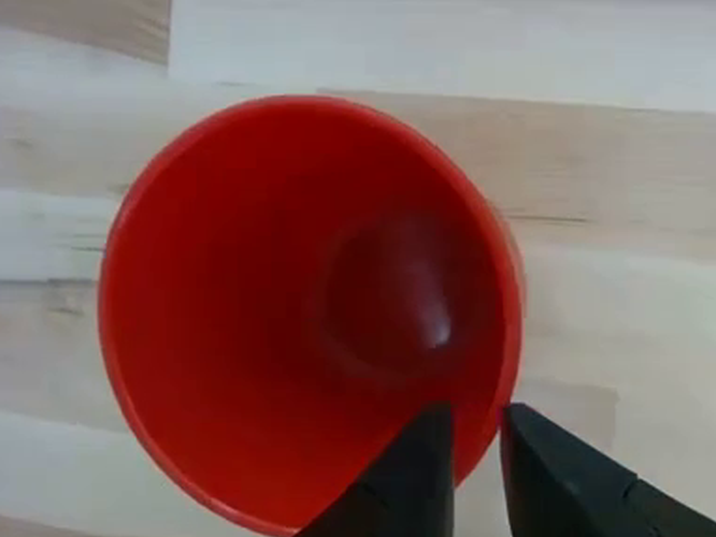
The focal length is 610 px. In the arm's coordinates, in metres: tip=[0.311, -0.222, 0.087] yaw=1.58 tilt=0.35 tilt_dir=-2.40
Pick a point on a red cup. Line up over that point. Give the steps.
Red cup: at (309, 285)
Spot straight below the gripper: (531, 352)
Error right in the picture ≈ -0.064 m
Error up in the picture ≈ 0.022 m
Picture right, in the arm's axes = (cos(yaw), sin(yaw)) = (cos(1.58), sin(1.58)) = (-0.009, 1.000)
Picture up, in the arm's axes = (-sin(yaw), cos(yaw)) = (-1.000, -0.009)
Move = error right × picture right + error up × picture up = -0.064 × (-0.009, 1.000) + 0.022 × (-1.000, -0.009) = (-0.021, -0.064) m
Target = tip + move = (0.311, -0.222) + (-0.021, -0.064) = (0.290, -0.286) m
Length of the move = √((-0.021)² + (-0.064)²) = 0.067 m
Lined up to begin with (within 0.02 m)? 0.067 ≥ 0.02, so no
